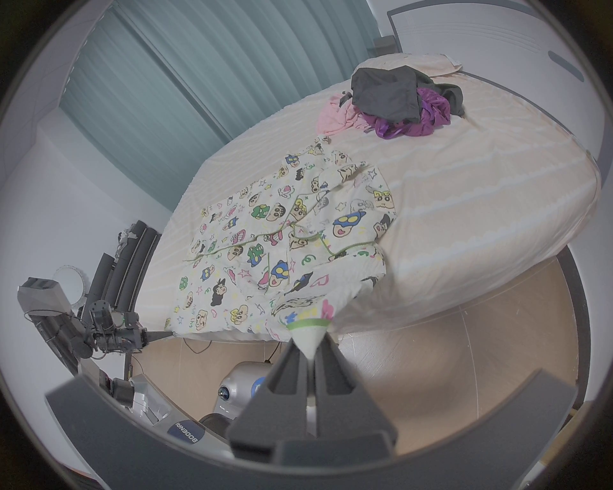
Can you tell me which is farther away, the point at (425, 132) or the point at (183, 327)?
the point at (183, 327)
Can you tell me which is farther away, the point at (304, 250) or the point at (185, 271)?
the point at (185, 271)
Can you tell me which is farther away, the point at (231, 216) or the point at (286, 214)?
the point at (231, 216)
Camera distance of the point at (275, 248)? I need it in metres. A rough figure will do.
around 0.31 m
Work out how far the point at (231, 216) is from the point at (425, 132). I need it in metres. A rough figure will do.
around 0.57 m
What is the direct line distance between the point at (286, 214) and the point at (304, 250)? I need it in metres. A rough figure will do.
around 0.12 m
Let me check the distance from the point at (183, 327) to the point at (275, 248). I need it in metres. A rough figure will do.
around 0.33 m
